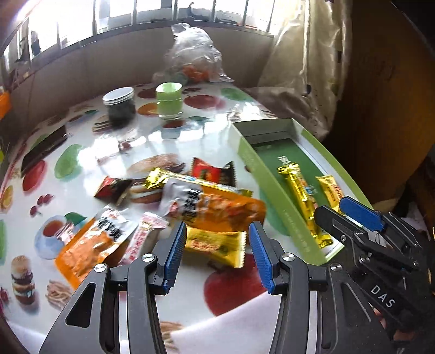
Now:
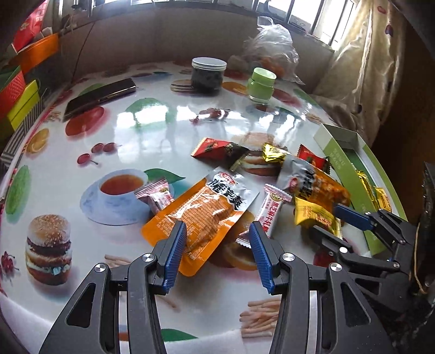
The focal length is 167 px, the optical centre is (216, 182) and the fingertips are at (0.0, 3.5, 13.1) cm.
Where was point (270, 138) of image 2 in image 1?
[167, 158]
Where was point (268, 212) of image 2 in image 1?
[136, 242]
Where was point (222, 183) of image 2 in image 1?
[106, 219]
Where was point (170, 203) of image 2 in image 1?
[69, 241]
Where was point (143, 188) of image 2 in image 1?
[60, 230]
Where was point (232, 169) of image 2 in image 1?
[118, 203]
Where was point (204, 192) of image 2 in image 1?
[91, 230]
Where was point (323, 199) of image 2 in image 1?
[215, 219]
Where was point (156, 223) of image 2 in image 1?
[61, 256]
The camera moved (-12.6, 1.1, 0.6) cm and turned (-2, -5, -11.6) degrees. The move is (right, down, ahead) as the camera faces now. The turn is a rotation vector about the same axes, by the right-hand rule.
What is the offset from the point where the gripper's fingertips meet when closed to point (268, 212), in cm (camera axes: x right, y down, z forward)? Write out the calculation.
Match in image 1: (136, 242)
Lens distortion: too large to triangulate
Estimated depth ≈ 15.0 cm
Right of the camera ≈ 4.9 cm
Down from the camera ≈ 2.7 cm
From the fingertips = (right, down, depth) - fingertips = (4.9, 2.7, 15.0) - (0.0, 3.5, 13.1) = (4.9, -0.8, 1.9) cm
Would the fingertips close on that exact spot? no
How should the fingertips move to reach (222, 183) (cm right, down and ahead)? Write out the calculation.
Match in image 1: (106, 219)
Lens distortion: too large to triangulate
Estimated depth ≈ 17.0 cm
Right of the camera = (x - centre x) * depth / focal length = (222 - 216) * 17.0 / 167 = 0.6 cm
Down from the camera = (y - centre y) * depth / focal length = (183 - 182) * 17.0 / 167 = 0.1 cm
From the fingertips = (right, down, depth) - fingertips = (0.6, 0.1, 17.0) - (0.0, 3.5, 13.1) = (0.6, -3.4, 3.9) cm
Would the fingertips close on that exact spot? no
